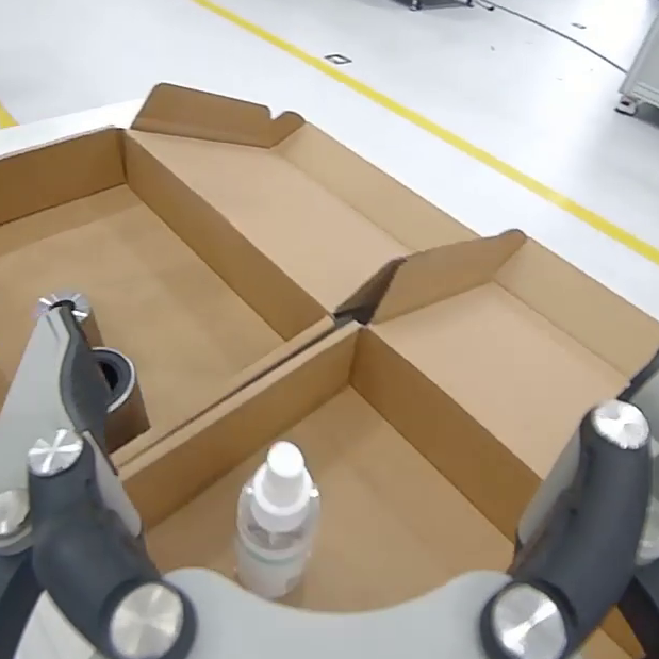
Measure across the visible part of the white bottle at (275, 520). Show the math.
Real size ~ 3.7 cm
Opposite edges: (238, 518), (317, 523)
Apparent size = sqrt((317 - 238)**2 + (523 - 518)**2) = 79 px
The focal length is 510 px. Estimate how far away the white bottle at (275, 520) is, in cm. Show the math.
Depth = focal length * real size / apparent size = 510 * 3.7 / 79 = 23.9 cm
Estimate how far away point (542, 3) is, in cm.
389.8
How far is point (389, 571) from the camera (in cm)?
31.0
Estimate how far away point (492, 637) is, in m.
0.054
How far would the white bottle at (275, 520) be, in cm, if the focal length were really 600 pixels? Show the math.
Depth = focal length * real size / apparent size = 600 * 3.7 / 79 = 28.1 cm
